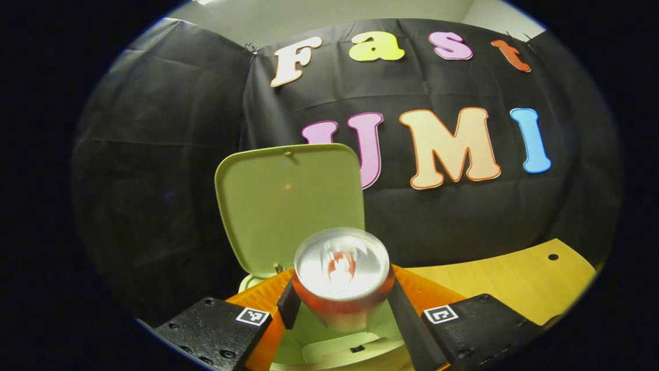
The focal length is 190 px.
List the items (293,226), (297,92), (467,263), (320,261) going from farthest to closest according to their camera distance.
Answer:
(297,92)
(467,263)
(293,226)
(320,261)

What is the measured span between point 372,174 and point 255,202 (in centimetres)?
42.1

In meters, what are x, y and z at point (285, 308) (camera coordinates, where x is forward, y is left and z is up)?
(0.083, 0.027, -0.081)

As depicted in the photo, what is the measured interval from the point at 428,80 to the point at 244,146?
2.567 ft

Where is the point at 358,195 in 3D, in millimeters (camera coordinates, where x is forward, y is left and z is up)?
(242, -39, -15)

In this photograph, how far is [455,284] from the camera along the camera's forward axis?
36.4 cm

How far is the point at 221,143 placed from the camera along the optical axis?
625 millimetres

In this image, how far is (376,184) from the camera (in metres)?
0.559

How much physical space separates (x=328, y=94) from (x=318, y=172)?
0.511 m

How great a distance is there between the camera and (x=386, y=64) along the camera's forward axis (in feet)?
1.699

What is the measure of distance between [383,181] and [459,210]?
272mm

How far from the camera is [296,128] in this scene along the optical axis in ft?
2.082

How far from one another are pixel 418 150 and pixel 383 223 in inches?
11.25

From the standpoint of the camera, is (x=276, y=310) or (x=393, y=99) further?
(x=393, y=99)

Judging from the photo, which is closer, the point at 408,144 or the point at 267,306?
the point at 267,306

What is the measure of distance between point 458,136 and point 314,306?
0.596 m

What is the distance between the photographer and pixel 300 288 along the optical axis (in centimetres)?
9.9

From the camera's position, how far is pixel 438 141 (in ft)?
1.550

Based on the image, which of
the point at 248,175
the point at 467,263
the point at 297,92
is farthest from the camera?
the point at 297,92

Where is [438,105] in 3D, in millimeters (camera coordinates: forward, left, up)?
(465, -343, 293)

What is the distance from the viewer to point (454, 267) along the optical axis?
0.448m

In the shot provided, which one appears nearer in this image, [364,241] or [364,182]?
[364,241]

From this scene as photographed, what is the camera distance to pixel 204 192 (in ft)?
1.796
